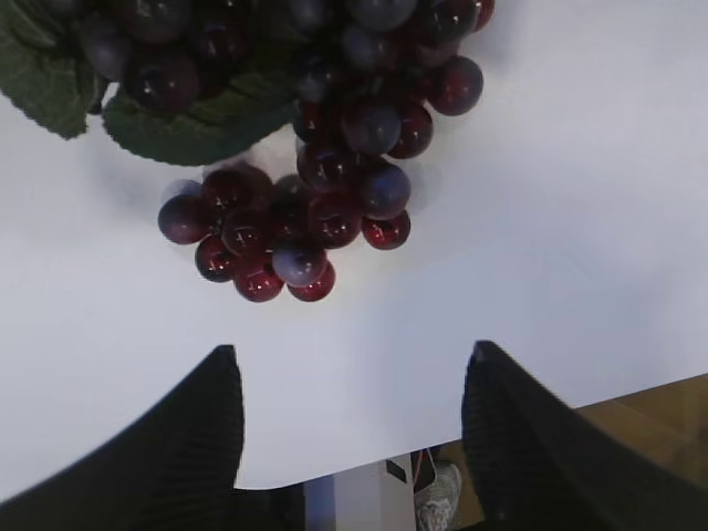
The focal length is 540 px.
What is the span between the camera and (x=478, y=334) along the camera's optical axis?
247 millimetres

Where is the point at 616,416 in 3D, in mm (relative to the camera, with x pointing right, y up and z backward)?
(526, -348, -1105)

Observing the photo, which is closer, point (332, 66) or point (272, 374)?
point (332, 66)

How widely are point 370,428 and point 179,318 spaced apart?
10.5 centimetres

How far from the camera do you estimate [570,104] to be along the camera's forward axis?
8.21 inches

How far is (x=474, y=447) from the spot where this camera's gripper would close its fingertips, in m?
0.031

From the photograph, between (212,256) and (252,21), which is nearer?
(252,21)

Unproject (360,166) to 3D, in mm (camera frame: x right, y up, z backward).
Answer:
(1, 25, -174)

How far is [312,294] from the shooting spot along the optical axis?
0.203 m

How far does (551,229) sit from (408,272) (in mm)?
62

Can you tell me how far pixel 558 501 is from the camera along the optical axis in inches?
2.83

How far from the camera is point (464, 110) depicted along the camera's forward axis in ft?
0.599

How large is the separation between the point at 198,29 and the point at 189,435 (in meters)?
0.103

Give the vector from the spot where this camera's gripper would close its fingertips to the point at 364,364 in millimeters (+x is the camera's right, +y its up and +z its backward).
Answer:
(5, -30, -128)

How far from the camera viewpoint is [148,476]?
72 mm

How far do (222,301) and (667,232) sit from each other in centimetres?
19.1

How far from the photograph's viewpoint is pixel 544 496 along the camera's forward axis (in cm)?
7.7

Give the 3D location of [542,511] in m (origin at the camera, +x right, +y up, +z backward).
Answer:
(0.026, -0.038, -0.078)

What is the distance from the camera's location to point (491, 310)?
242 mm

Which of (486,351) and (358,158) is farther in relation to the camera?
(358,158)

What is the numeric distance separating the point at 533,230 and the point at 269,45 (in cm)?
12.9

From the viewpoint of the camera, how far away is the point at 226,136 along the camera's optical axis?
0.536 feet

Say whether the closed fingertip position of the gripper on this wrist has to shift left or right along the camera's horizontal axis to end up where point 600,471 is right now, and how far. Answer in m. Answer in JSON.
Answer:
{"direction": "right", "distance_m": 0.033}

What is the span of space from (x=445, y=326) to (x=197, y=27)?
0.161m

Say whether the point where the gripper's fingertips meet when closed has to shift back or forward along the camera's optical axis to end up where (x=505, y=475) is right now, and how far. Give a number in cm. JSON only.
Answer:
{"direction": "back", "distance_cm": 2.7}

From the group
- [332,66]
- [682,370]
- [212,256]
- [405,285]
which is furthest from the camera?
[682,370]

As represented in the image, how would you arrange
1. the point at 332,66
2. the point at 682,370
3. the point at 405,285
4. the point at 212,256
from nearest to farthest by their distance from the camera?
the point at 332,66 < the point at 212,256 < the point at 405,285 < the point at 682,370
